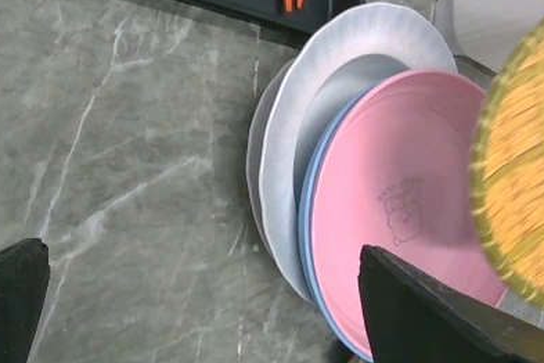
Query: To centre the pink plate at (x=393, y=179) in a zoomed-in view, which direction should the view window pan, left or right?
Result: right
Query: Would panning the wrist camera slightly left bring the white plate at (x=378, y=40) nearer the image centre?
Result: no
